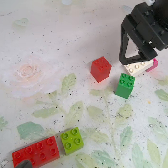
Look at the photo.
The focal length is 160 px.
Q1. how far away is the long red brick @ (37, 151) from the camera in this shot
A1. Roughly 26.7cm from the viewpoint.

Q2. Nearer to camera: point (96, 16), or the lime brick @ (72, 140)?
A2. The lime brick @ (72, 140).

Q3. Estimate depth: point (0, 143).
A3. 29.2cm, roughly.

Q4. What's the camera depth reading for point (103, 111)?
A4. It's 32.5cm away.

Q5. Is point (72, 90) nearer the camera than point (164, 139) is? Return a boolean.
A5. False

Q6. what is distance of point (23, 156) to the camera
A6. I'd estimate 26.4cm.

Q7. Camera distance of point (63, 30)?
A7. I'd say 44.8cm.

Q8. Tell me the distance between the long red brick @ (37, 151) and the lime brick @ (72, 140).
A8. The distance is about 5.4cm.

